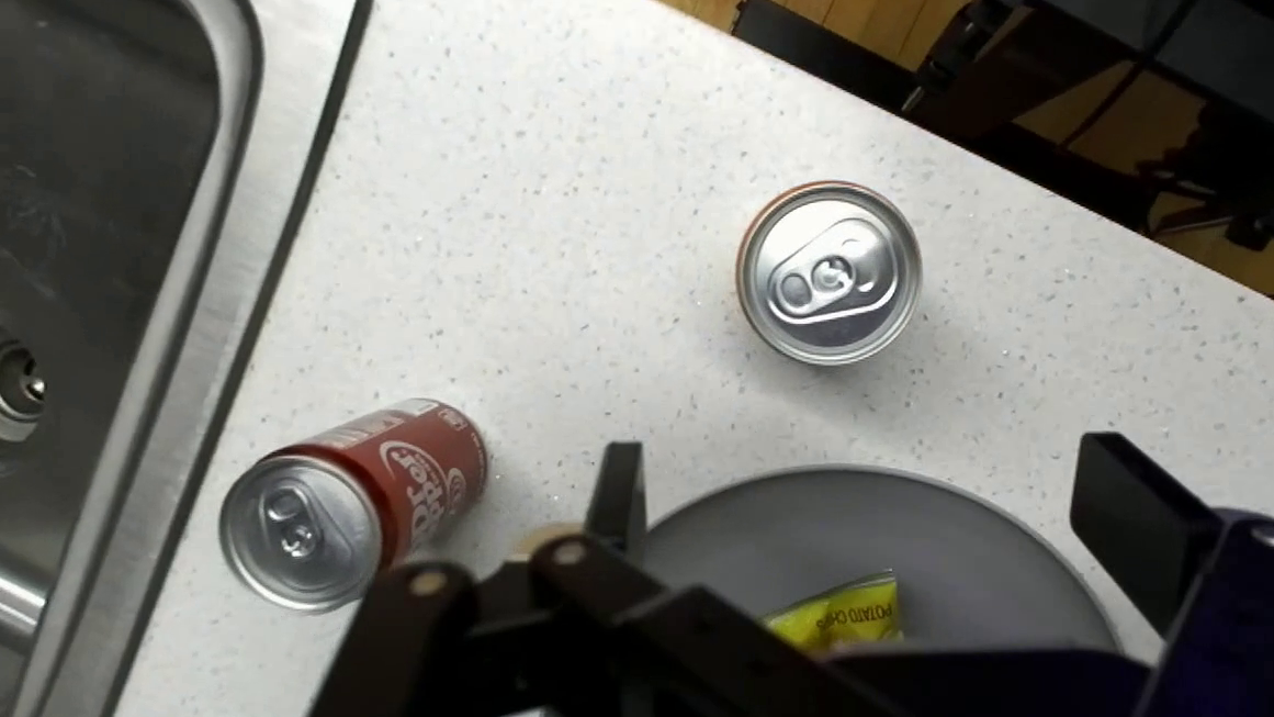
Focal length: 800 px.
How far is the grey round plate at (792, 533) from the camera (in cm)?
34.2
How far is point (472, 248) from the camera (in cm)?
34.7
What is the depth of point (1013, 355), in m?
0.341
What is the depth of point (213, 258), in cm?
35.3
